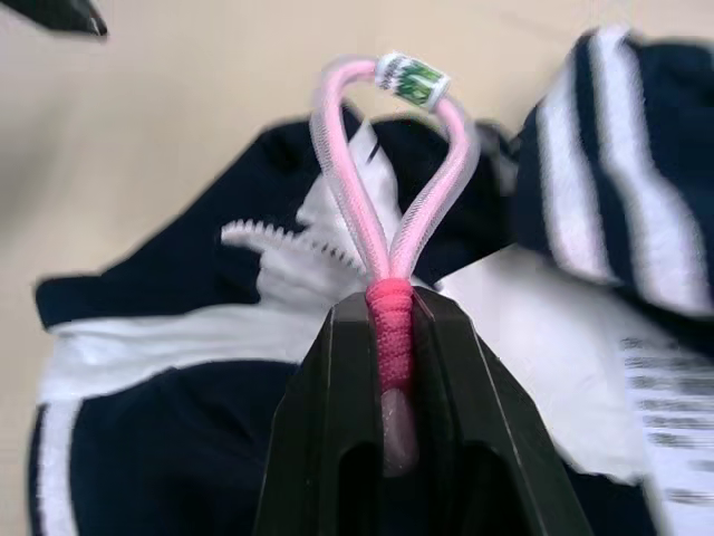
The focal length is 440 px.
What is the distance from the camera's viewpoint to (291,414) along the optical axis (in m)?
0.062

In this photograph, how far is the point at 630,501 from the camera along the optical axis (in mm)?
109

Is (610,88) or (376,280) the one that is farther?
(610,88)

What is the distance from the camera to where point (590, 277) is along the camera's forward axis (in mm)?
135

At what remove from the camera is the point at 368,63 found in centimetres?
11.1

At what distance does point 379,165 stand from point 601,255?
79 millimetres

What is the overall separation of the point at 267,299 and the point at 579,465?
110 millimetres

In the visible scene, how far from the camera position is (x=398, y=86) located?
0.112 metres

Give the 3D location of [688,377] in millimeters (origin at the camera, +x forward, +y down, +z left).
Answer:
(122, 31, -95)

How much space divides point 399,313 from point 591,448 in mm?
78

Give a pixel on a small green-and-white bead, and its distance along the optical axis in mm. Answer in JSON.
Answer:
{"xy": [413, 78], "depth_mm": 109}

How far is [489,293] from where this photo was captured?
0.146 metres

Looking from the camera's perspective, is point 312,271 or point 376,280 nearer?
point 376,280

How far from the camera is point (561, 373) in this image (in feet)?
0.427

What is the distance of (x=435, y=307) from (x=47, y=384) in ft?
0.480

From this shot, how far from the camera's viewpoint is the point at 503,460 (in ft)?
0.183

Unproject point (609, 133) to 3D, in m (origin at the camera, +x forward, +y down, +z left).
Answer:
(0.158, -0.049, -0.094)

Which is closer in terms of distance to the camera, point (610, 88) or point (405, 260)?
point (405, 260)
